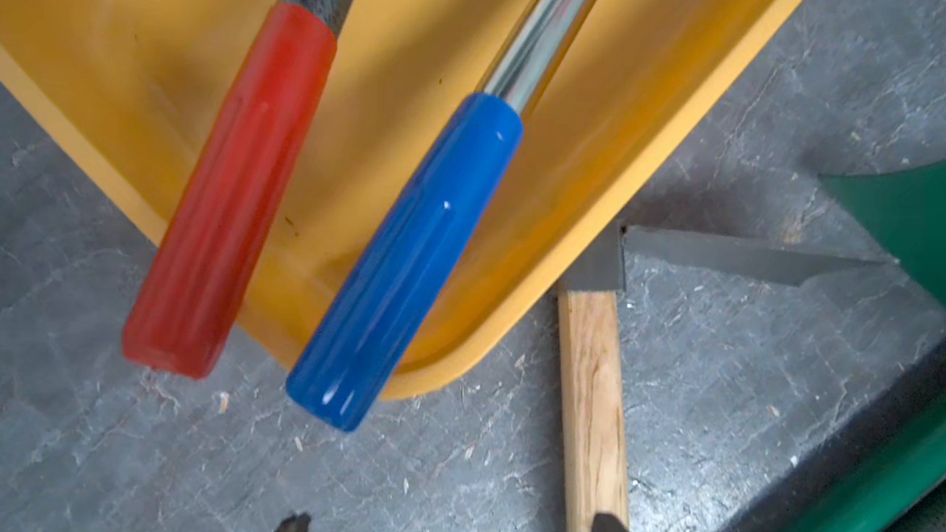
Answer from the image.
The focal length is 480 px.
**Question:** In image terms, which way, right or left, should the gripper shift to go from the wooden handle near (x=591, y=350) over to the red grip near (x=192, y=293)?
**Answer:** left

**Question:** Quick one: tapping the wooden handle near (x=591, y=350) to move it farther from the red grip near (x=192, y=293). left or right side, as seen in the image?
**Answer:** left

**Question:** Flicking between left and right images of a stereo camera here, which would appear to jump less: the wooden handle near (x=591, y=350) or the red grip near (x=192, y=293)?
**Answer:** the wooden handle

